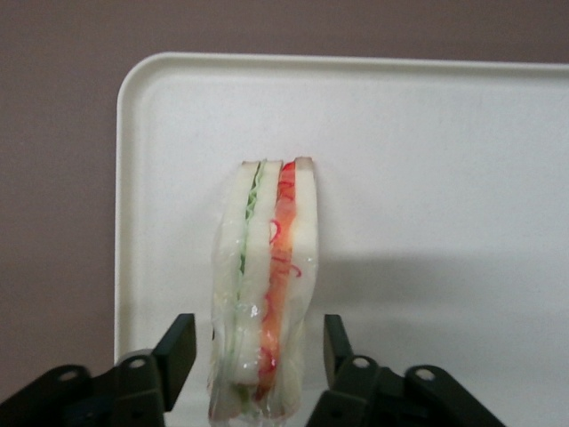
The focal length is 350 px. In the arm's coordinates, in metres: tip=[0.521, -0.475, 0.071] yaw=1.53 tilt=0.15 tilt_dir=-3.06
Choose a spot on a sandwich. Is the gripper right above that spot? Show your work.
Sandwich: at (263, 294)
Where the gripper would land: (261, 328)
Gap right in the image ~ 0.003 m
Gap up in the image ~ 0.019 m
Image right, in the arm's axes = (cos(yaw), sin(yaw)) = (cos(1.53), sin(1.53)) = (0.041, 0.999)
Image up, in the arm's axes = (-sin(yaw), cos(yaw)) = (-0.999, 0.041)
Move = gap right * image right + gap up * image up = 0.003 * (0.041, 0.999) + 0.019 * (-0.999, 0.041) = (-0.019, 0.004) m
Target = tip + move = (0.521, -0.475) + (-0.019, 0.004) = (0.502, -0.471) m
Distance to move = sqrt((-0.019)**2 + 0.004**2) = 0.019 m
Lined up (within 0.02 m)? 0.019 < 0.02, so yes
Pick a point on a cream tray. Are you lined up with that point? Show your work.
Cream tray: at (445, 177)
Where the gripper would land: (261, 328)
Gap right in the image ~ 0.117 m
Gap up in the image ~ 0.076 m
Image right, in the arm's axes = (cos(yaw), sin(yaw)) = (cos(1.53), sin(1.53)) = (0.041, 0.999)
Image up, in the arm's axes = (-sin(yaw), cos(yaw)) = (-0.999, 0.041)
Move = gap right * image right + gap up * image up = 0.117 * (0.041, 0.999) + 0.076 * (-0.999, 0.041) = (-0.071, 0.120) m
Target = tip + move = (0.521, -0.475) + (-0.071, 0.120) = (0.450, -0.355) m
Distance to move = sqrt((-0.071)**2 + 0.120**2) = 0.139 m
Lined up (within 0.02 m)? 0.139 >= 0.02, so no
